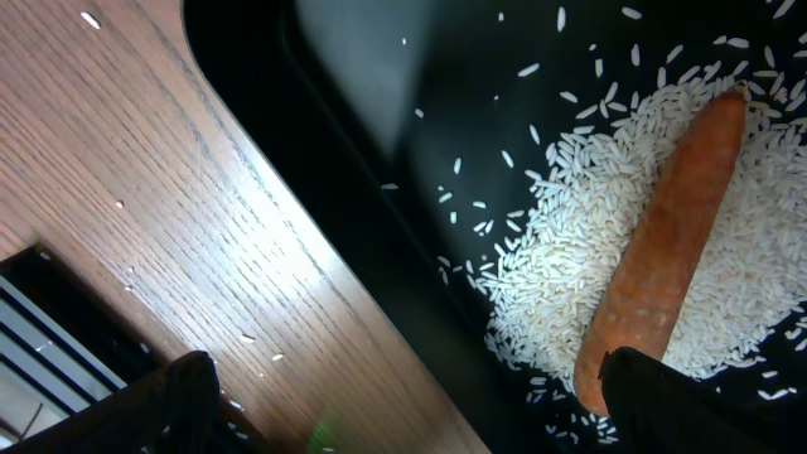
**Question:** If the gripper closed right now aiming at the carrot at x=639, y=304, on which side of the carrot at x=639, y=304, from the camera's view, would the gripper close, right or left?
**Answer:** Left

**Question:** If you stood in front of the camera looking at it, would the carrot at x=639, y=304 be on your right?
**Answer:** No

